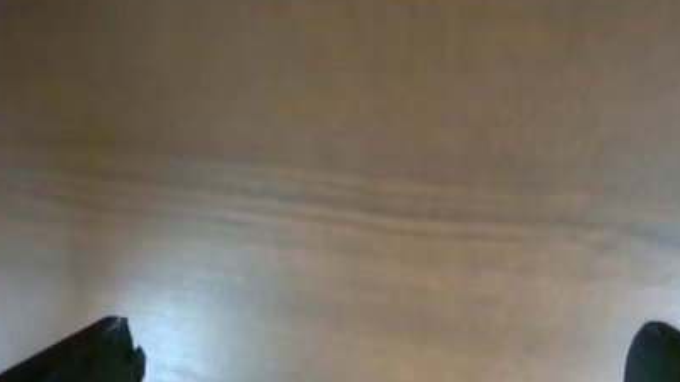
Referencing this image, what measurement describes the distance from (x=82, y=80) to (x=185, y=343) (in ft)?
0.57

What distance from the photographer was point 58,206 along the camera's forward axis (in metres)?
0.37

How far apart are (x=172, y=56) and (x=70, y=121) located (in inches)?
3.53

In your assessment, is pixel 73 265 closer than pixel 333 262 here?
No

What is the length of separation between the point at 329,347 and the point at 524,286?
0.380 feet

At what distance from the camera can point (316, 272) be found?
30.7 cm

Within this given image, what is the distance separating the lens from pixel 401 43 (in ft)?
0.84

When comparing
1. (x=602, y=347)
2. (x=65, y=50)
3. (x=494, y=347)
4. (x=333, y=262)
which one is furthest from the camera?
(x=65, y=50)

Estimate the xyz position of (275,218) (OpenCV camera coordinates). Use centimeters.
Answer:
(-3.4, 1.4, 30.8)

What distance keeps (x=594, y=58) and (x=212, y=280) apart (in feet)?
0.79

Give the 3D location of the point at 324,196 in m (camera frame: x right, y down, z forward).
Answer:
(-0.007, 0.002, 0.292)

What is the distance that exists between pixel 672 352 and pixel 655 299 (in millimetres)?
186

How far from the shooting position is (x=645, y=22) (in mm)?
213

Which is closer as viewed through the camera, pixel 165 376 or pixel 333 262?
pixel 333 262

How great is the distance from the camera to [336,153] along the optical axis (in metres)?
0.28

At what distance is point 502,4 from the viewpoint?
233mm

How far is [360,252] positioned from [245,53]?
0.12m

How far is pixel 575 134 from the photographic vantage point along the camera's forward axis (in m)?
0.23

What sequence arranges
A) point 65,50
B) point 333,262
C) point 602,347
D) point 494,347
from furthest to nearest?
point 65,50, point 333,262, point 494,347, point 602,347

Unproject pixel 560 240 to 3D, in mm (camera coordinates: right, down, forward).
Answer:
(103, 23, 250)

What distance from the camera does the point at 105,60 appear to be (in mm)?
326

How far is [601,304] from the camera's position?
0.824ft

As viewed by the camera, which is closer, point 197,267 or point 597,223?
point 597,223
